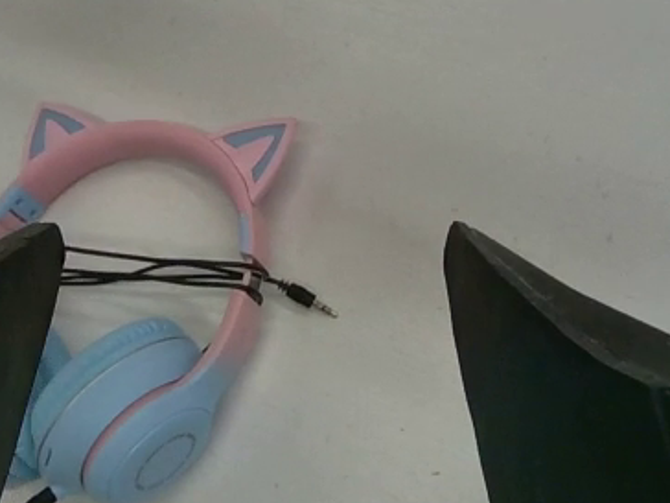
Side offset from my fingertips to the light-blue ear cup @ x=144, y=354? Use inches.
2.3 in left
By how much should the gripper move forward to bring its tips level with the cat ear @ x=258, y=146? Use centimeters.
Approximately 18.1 cm
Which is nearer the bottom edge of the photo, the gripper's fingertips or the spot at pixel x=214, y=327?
The spot at pixel x=214, y=327
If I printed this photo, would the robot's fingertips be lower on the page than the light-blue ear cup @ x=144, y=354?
No
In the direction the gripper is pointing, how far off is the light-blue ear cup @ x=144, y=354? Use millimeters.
Approximately 58 mm
